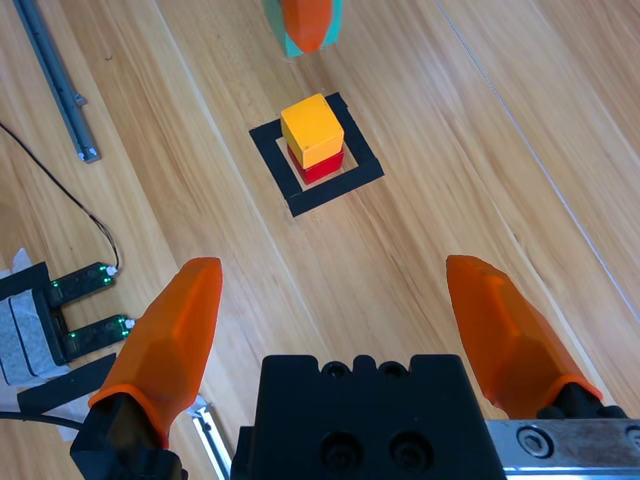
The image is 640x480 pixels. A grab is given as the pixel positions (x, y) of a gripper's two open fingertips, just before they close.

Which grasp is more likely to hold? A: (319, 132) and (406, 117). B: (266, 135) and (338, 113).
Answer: B

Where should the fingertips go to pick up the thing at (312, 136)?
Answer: [[287, 184], [344, 108]]

